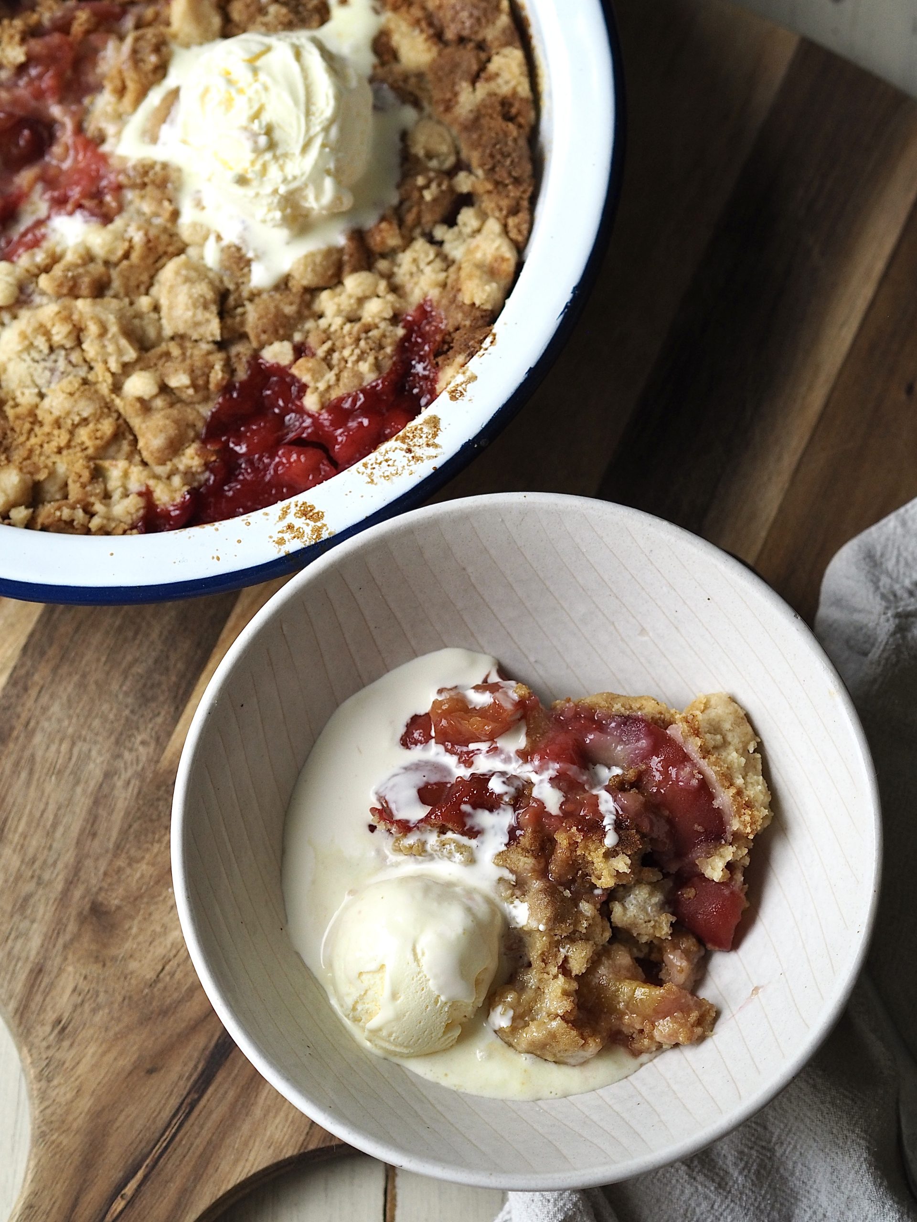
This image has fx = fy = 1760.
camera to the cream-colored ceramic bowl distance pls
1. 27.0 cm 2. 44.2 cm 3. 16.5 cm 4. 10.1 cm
2

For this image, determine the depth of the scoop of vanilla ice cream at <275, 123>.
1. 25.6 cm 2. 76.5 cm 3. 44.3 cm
3

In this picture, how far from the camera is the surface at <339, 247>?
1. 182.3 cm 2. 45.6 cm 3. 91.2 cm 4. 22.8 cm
2

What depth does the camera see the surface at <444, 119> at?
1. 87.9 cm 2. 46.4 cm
2

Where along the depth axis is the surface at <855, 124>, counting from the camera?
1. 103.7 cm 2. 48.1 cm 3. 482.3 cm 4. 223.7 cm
2

